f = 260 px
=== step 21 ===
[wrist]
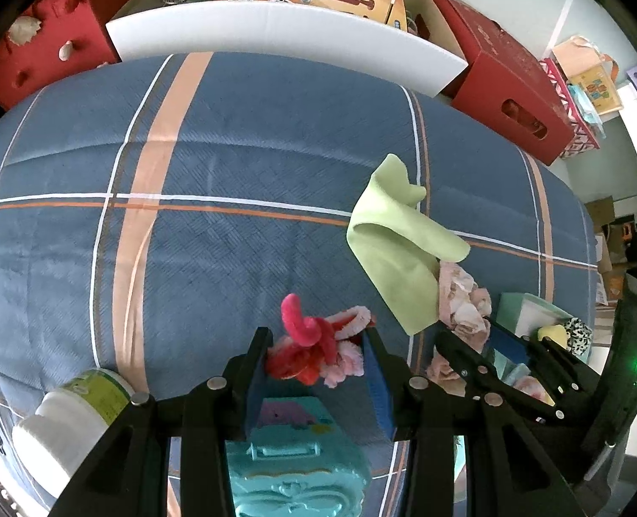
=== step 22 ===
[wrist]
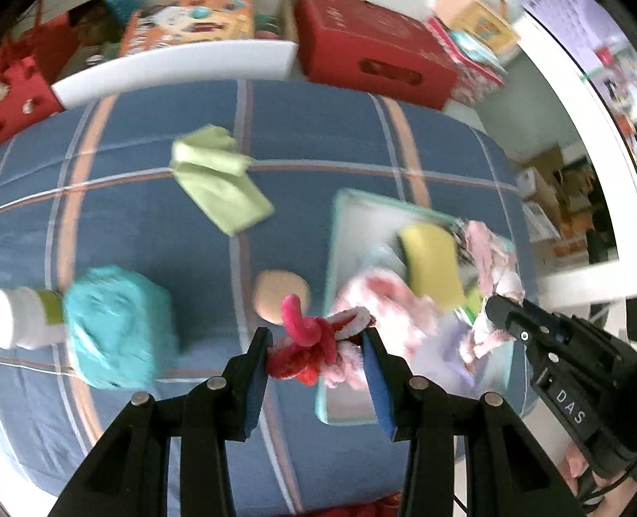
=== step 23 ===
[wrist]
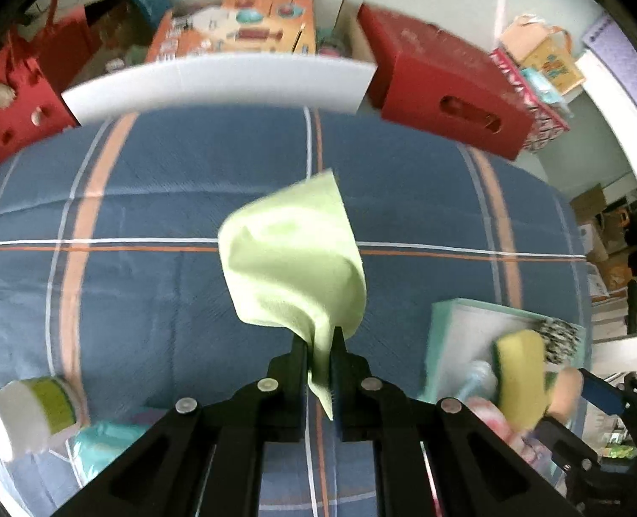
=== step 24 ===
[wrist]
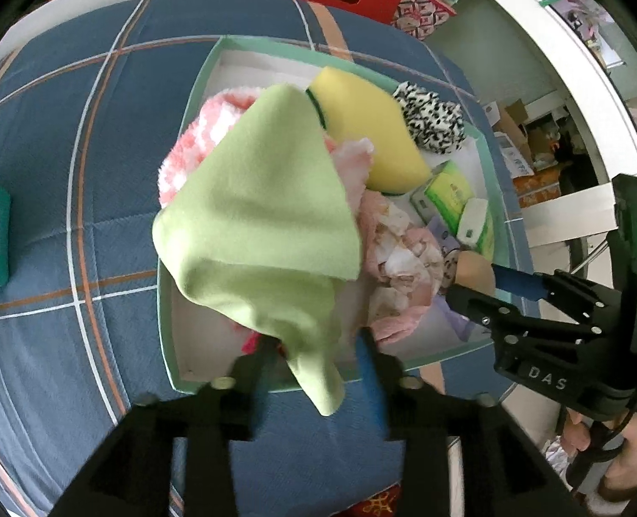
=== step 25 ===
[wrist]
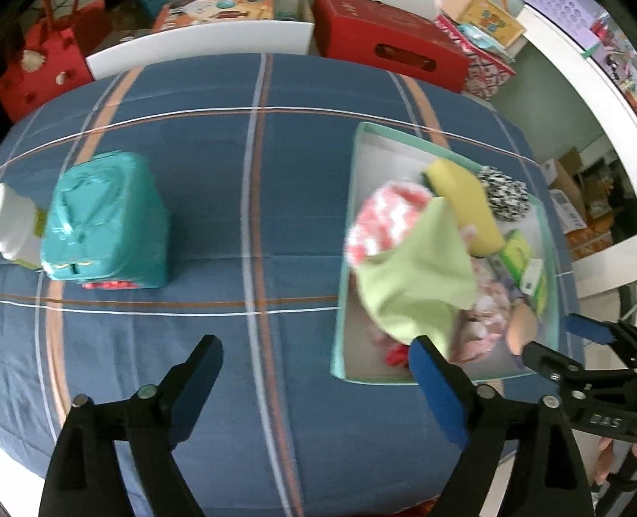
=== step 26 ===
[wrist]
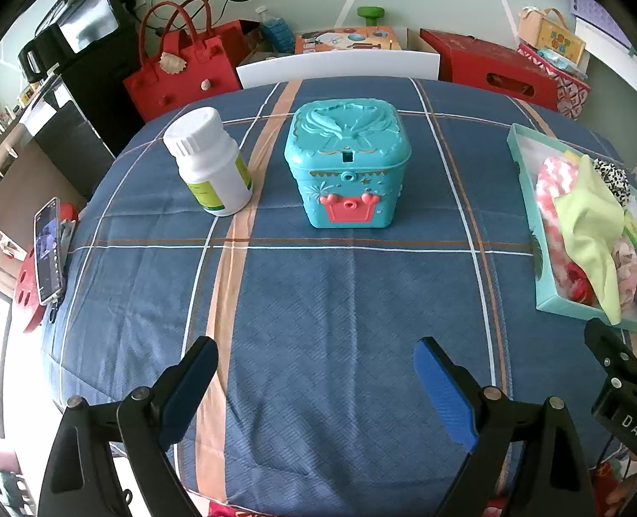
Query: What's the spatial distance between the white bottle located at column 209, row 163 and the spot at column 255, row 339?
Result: 14.4 cm
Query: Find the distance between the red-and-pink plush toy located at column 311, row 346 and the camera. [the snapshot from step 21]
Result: 9.9 cm
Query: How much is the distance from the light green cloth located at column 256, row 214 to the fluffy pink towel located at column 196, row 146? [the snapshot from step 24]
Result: 5.2 cm
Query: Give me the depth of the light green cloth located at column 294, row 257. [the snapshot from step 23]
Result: 11.0 cm
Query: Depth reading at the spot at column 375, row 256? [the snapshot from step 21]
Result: 17.5 cm
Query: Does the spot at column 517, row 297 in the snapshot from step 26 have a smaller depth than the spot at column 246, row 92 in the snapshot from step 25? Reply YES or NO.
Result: YES
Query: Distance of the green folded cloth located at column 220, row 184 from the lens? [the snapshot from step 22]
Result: 23.9 cm
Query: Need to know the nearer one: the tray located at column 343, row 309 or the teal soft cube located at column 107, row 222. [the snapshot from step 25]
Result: the teal soft cube
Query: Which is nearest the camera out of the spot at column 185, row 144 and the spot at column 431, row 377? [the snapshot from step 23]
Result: the spot at column 431, row 377
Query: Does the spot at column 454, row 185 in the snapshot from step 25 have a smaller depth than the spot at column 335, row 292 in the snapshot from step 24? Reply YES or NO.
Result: NO
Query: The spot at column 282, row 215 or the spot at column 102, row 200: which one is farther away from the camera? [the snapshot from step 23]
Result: the spot at column 102, row 200
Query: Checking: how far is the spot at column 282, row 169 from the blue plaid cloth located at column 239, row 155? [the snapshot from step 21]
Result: 3.2 cm
